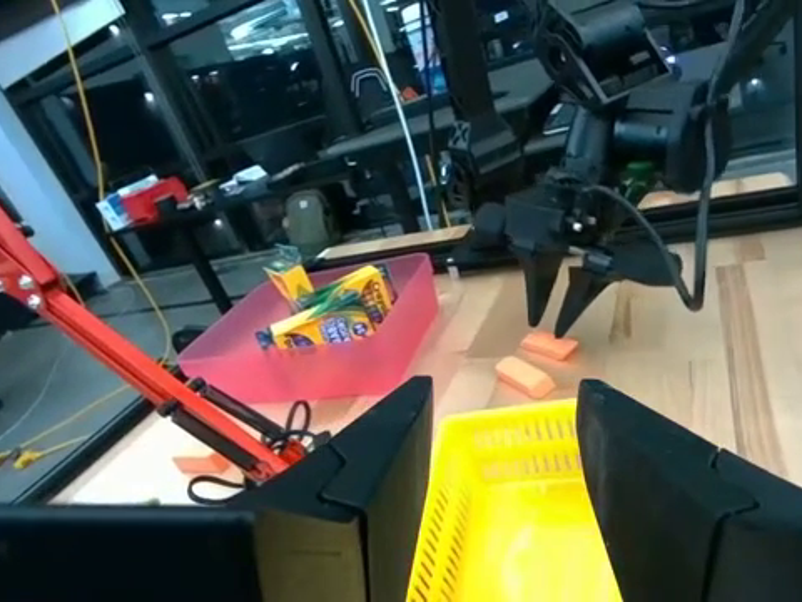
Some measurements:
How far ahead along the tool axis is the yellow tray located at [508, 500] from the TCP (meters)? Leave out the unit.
0.205
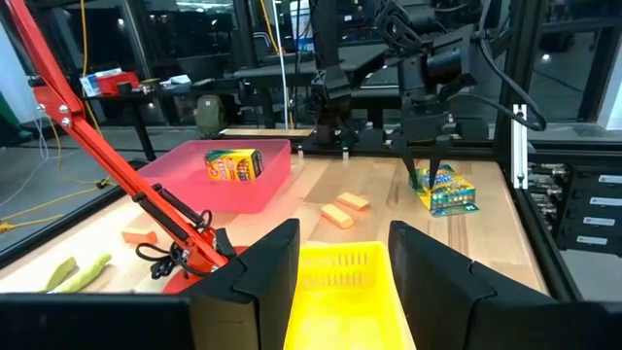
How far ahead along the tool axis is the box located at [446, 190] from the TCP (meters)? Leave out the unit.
0.365
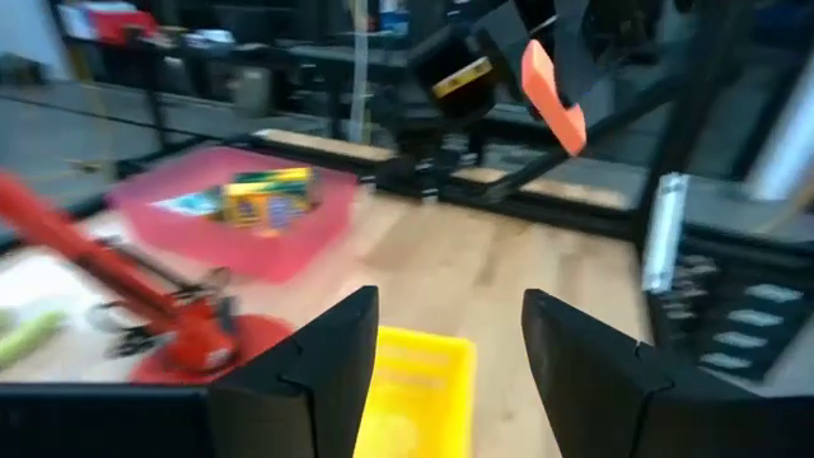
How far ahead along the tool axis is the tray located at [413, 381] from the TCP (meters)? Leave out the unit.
0.193
